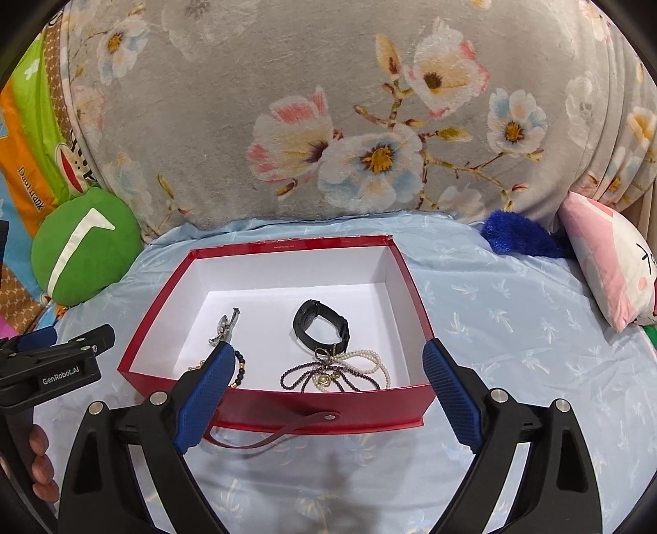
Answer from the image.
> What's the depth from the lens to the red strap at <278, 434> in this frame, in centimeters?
The depth is 18.9cm.
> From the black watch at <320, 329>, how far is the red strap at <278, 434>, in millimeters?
roughly 176mm
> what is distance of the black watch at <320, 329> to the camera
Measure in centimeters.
Around 35.0cm.
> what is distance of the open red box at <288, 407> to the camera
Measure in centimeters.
It's 19.3cm away.
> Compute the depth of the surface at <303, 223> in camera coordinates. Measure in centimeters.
It's about 57.4cm away.
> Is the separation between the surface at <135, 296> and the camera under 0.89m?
Yes.
